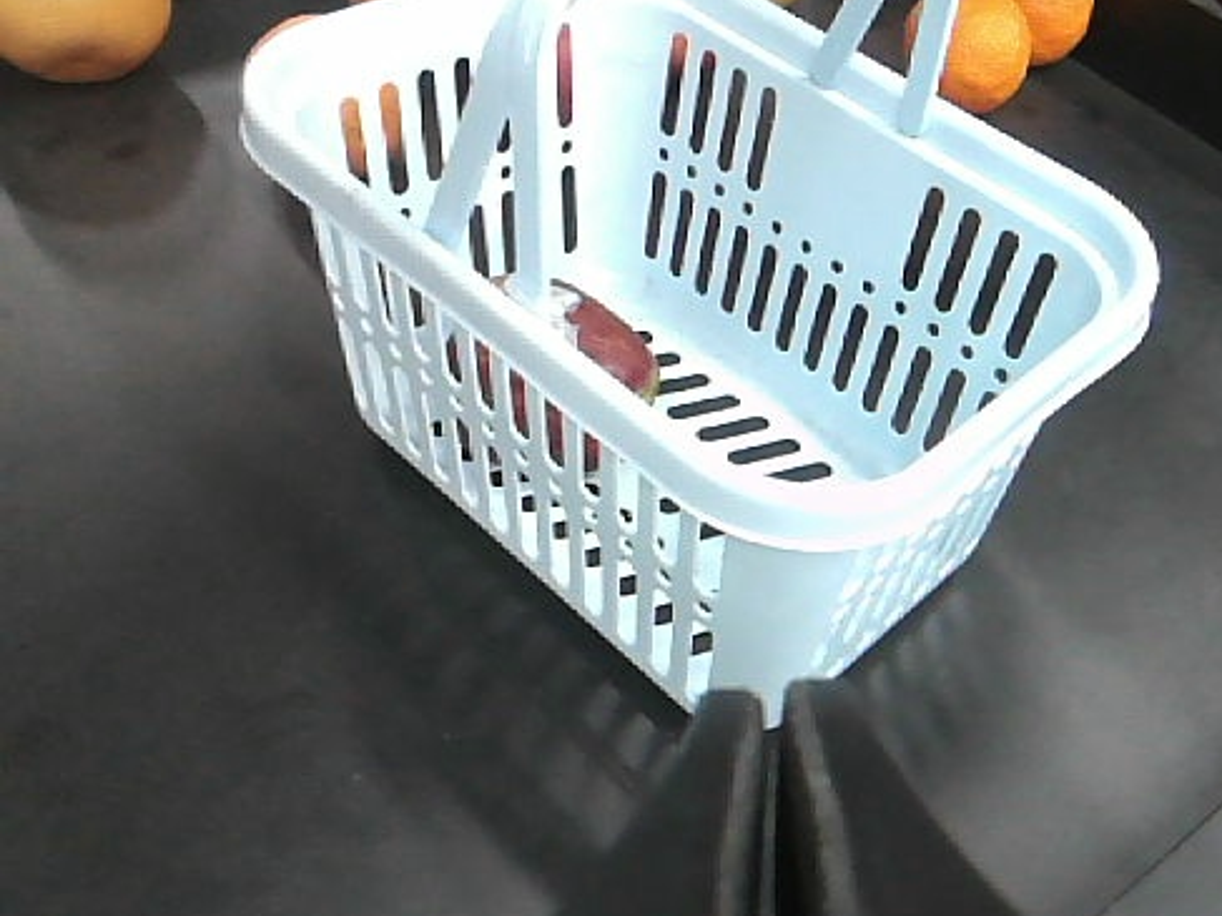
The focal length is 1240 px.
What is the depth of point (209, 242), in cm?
56.8
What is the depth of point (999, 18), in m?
0.700
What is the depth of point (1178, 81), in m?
0.763
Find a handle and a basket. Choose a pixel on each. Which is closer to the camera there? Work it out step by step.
Handle: at (510, 61), depth ≈ 29.0 cm
Basket: at (866, 342), depth ≈ 50.1 cm
Comparison: 29.0 < 50.1
Closer: handle
